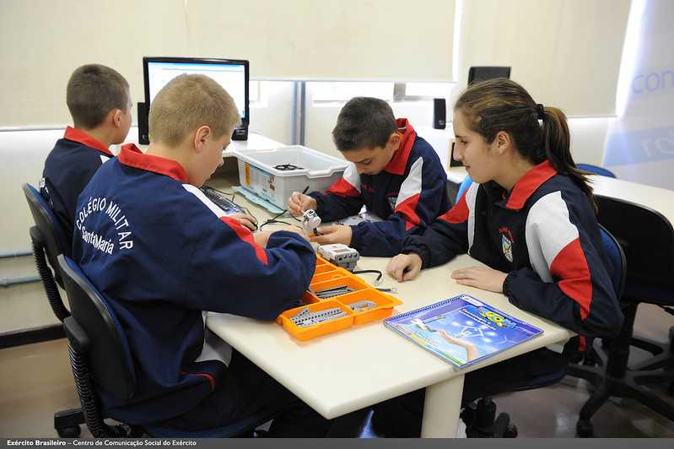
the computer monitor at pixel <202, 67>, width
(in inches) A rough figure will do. 14
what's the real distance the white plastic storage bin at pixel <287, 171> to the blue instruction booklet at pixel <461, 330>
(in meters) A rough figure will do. 0.88
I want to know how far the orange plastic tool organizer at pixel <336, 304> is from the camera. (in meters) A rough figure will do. 1.70
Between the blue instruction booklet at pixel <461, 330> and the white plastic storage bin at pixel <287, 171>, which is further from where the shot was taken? white plastic storage bin
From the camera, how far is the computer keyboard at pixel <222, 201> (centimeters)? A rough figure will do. 239
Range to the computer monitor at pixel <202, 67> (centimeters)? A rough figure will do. 275
